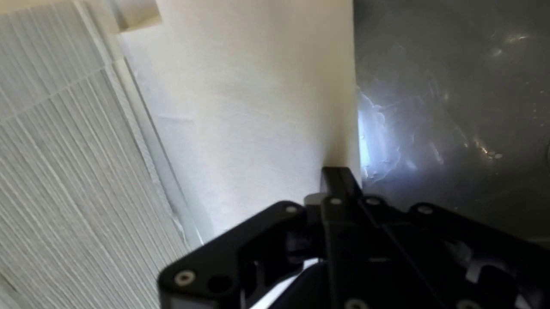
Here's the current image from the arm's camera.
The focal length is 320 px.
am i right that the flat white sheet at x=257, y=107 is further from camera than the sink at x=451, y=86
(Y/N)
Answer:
N
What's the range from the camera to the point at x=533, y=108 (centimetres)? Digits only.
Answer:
31.8
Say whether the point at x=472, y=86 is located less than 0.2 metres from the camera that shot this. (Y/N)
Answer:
N
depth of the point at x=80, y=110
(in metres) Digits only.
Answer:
0.143
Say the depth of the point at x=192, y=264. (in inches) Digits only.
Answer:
3.6
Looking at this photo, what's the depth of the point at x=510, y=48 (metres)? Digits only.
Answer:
0.289
